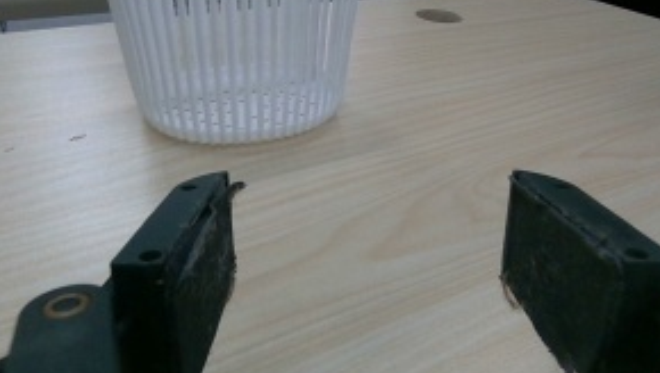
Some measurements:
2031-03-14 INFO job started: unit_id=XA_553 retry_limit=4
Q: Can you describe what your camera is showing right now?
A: I see a light wood-grain tabletop with a translucent, ribbed plastic basket standing towards the back, its top cut off by the edge of the view. My two dark gripper fingers are open in the foreground, with worn pads on their inner faces and nothing between them.
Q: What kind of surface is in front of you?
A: It is a pale surface with a wood-grain pattern, like a table or desk top.
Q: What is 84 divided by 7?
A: 12
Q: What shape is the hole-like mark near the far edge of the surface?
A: Round, seen as an oval
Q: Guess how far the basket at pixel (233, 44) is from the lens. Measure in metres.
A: 0.229 meters
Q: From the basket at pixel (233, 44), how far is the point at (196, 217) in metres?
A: 0.163 meters
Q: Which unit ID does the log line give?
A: XA_553
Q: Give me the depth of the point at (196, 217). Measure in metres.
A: 0.084 meters
